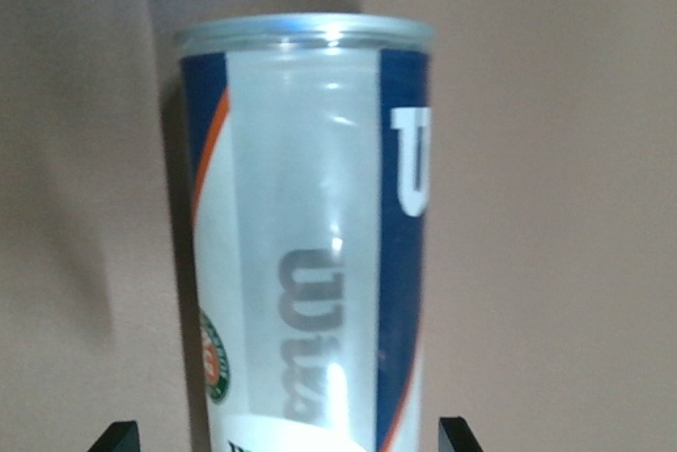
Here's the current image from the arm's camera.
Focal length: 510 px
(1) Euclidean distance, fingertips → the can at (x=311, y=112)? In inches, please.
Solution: Around 3.9 inches to the can at (x=311, y=112).
